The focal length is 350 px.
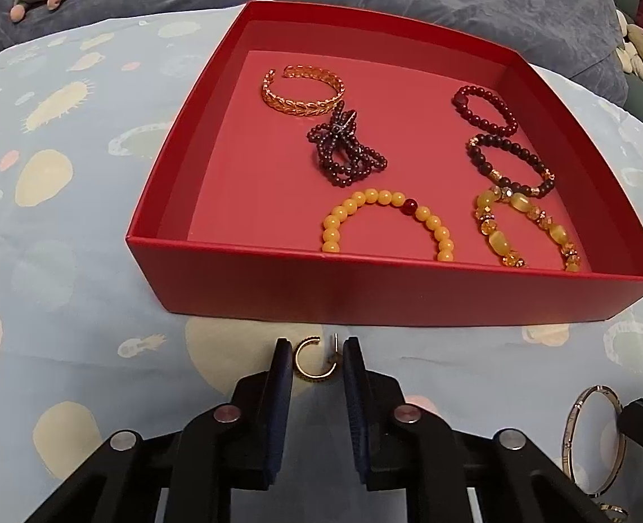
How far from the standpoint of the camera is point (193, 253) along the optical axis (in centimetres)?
9.1

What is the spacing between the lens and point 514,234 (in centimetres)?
17.7

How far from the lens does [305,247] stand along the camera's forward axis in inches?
6.05

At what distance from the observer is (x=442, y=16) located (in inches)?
25.67

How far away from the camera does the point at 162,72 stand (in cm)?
22.6

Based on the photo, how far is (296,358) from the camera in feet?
0.413

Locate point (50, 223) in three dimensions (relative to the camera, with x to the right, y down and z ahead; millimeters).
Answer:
(-144, -20, 142)

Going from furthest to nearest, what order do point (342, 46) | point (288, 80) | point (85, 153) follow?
1. point (342, 46)
2. point (288, 80)
3. point (85, 153)

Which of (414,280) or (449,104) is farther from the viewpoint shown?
(449,104)

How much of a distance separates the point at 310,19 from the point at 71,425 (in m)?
0.305

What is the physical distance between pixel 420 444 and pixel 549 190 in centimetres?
21.1

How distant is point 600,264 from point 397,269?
6.53 inches

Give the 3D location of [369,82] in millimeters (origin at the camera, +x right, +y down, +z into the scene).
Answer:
(38, -139, 242)

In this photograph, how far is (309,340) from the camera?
13.1cm

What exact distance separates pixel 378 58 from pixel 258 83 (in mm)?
112

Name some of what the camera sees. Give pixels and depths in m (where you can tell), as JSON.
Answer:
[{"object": "bangle", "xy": [597, 388]}, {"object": "red box", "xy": [372, 291], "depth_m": 0.111}, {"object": "small gold hoop earring", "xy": [308, 376]}]

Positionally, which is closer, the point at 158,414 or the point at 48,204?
the point at 158,414

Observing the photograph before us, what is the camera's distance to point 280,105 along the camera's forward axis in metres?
0.203
